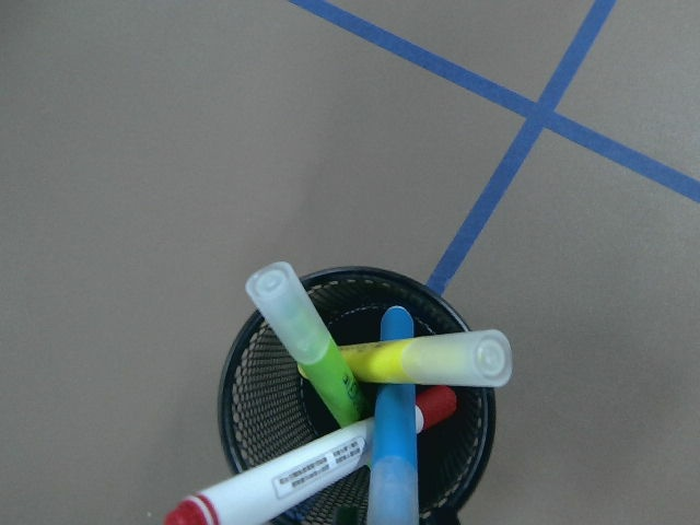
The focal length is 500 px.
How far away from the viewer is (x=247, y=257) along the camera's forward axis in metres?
0.27

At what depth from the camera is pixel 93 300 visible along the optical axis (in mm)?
282

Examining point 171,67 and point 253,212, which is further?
point 171,67

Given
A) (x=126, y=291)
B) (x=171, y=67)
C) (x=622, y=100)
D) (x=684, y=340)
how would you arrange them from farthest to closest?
(x=171, y=67) > (x=126, y=291) > (x=622, y=100) > (x=684, y=340)

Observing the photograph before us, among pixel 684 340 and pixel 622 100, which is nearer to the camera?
pixel 684 340

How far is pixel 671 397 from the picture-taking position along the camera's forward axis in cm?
23.5

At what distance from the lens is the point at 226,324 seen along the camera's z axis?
269mm

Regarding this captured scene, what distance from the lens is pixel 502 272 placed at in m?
0.25

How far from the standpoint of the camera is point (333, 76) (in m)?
0.28

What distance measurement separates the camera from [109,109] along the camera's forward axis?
0.990 feet

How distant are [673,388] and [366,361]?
15.5 cm

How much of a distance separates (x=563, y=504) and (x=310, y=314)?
6.36 inches

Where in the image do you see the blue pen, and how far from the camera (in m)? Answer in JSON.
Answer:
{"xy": [394, 439], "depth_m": 0.165}

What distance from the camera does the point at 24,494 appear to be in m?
0.27

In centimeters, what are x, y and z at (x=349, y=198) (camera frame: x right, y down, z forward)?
(0.0, -3.4, 27.1)

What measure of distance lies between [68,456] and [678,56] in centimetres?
38.4

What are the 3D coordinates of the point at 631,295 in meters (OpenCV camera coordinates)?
(0.136, 0.017, 0.244)

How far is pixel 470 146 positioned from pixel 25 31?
28.9 cm
